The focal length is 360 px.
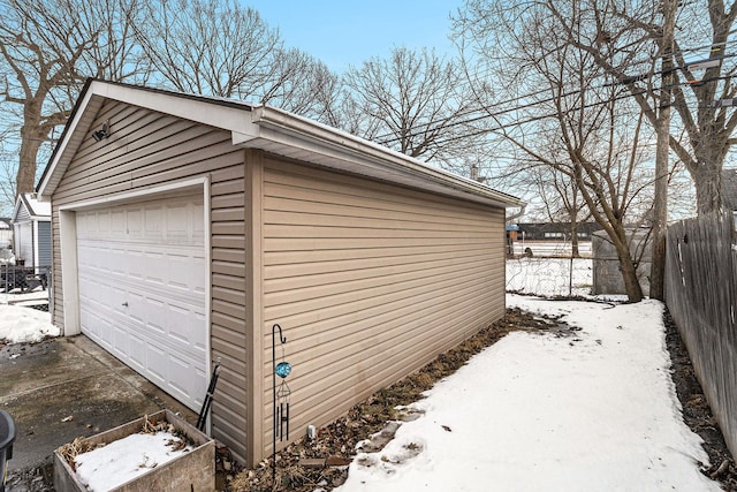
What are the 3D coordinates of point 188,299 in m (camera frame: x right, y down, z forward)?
(-1.68, 0.49, 3.38)

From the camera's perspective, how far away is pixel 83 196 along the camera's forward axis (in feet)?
16.6

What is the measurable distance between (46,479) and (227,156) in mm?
2574

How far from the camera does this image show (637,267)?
9961 millimetres

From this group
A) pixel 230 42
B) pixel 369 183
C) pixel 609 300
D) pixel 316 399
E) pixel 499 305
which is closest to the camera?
pixel 316 399

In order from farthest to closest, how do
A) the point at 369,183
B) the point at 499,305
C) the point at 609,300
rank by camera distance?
the point at 609,300, the point at 499,305, the point at 369,183

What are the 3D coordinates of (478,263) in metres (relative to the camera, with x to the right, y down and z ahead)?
(1.98, 0.31, 6.55)

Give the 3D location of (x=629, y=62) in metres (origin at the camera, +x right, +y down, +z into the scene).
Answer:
(5.48, -3.85, 7.62)

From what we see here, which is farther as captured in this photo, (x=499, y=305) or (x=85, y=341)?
(x=499, y=305)

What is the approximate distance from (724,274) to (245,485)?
3.85m

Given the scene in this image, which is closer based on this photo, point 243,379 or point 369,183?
point 243,379

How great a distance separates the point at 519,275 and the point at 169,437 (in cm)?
1349

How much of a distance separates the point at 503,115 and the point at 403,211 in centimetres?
642

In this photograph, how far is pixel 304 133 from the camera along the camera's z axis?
2434 mm

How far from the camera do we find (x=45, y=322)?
6168mm

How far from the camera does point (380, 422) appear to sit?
3.29 m

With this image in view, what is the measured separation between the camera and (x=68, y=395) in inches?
147

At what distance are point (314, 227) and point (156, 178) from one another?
1.72 metres

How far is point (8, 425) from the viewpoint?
1.83m

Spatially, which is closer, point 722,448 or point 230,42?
point 722,448

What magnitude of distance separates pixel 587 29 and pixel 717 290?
23.6 ft

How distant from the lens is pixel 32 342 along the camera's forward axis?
5.50 metres

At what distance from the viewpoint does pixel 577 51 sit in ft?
27.4
